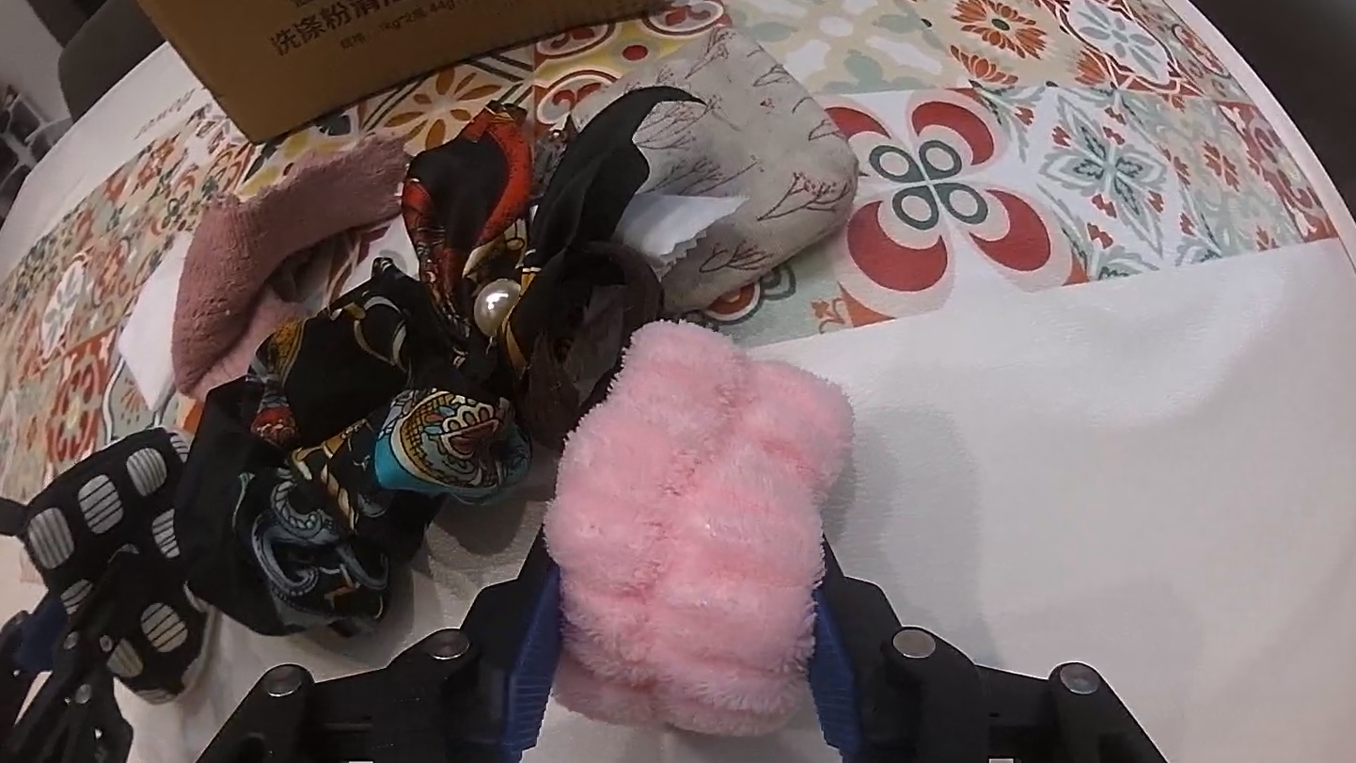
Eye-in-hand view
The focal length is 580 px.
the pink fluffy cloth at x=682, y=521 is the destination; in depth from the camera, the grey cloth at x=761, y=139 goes closer
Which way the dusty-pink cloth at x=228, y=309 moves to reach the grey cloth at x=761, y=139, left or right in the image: right.
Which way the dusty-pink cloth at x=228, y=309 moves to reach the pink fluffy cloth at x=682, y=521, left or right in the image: right.
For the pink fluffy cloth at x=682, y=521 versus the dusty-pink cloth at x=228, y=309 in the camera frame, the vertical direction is down.
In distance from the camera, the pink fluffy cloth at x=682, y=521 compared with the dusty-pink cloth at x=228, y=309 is closer.
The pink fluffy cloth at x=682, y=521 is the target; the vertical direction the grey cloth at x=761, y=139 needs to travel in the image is down.
